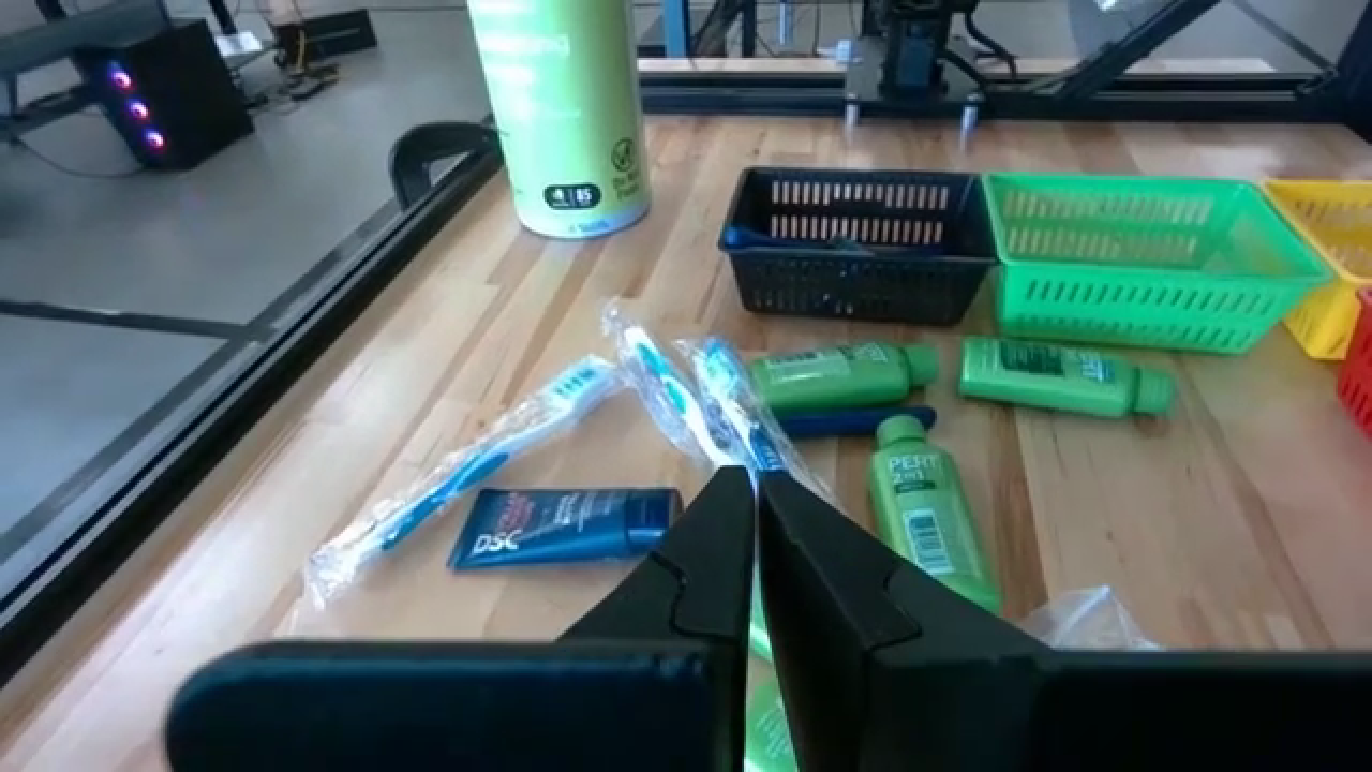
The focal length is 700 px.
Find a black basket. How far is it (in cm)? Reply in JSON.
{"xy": [892, 258], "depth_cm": 37.7}
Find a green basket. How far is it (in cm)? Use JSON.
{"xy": [1107, 281], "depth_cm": 35.6}
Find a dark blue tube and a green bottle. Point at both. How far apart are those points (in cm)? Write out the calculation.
Dark blue tube: at (530, 526), depth: about 30.5 cm
Green bottle: at (1025, 374), depth: about 34.4 cm
Gap across the image: about 24.7 cm
Depth gap = 34.4 - 30.5 = 3.9 cm
Total distance = sqrt(gap across the image^2 + depth gap^2) = sqrt(24.7^2 + 3.9^2) = 25.0 cm
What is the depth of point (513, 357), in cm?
42.0
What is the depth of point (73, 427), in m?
1.756
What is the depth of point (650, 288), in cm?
46.9
